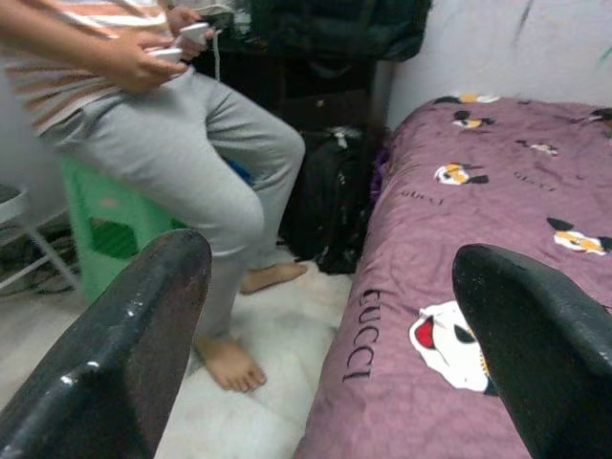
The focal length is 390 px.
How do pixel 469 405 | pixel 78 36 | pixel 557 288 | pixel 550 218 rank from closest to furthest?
pixel 557 288
pixel 469 405
pixel 78 36
pixel 550 218

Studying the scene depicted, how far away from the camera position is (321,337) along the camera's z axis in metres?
1.068

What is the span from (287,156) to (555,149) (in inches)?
29.90

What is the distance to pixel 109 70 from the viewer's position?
2.172 feet

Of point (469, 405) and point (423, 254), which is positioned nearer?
point (469, 405)

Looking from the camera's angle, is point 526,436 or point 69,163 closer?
point 526,436

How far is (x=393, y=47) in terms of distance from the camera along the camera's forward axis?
3.397 feet

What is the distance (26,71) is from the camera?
697 mm

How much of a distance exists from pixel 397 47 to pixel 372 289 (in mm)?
741

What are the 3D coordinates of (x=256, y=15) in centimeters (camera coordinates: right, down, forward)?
(-14.8, -62.5, 112.9)

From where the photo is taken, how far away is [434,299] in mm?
570

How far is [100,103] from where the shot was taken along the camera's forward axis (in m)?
0.701

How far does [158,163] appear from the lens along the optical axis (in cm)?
70.8

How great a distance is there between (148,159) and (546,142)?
3.555 ft

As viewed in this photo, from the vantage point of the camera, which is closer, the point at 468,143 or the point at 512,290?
the point at 512,290

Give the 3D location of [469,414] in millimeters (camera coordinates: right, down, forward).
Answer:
(169, 191, 402)

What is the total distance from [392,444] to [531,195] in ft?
2.324

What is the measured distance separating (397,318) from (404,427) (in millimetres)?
170

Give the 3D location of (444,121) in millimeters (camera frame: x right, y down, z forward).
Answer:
(433, -344, 1230)

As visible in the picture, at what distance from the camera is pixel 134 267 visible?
7.6cm

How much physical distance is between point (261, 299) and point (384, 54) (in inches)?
30.71

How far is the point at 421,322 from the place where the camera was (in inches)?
20.85

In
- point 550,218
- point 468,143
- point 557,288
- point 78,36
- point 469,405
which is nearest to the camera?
point 557,288
